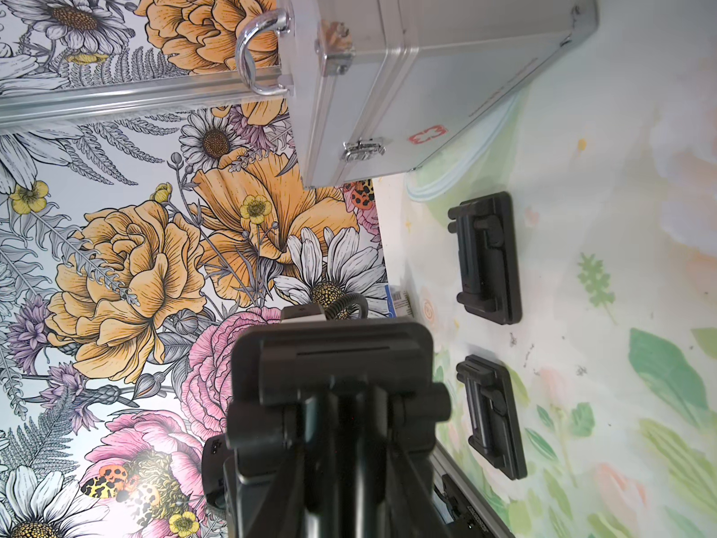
Hey, which is nearer the camera, the spot at pixel (x=12, y=78) or the spot at pixel (x=537, y=378)?
the spot at pixel (x=537, y=378)

Guess how far the spot at pixel (x=576, y=179) is from the lens.
0.21 m

Looking at this photo, what's the depth of the spot at pixel (x=39, y=61)?
0.45 m

Would the spot at pixel (x=140, y=200) be more than 1 m from the camera in this shot? Return a boolean.
false

what's the real distance the spot at pixel (x=140, y=200) to the spot at pixel (x=576, y=179)
0.70 m

How far do you reckon the spot at pixel (x=537, y=378) is from the spot at pixel (x=12, y=78)?
0.84 m

Ranking the spot at pixel (x=183, y=341) and the spot at pixel (x=525, y=269) by distance from the camera, which comes out farther?
the spot at pixel (x=183, y=341)

If I drew a straight line from the spot at pixel (x=183, y=341) to the spot at pixel (x=525, y=269), how long would it be?
0.64 m

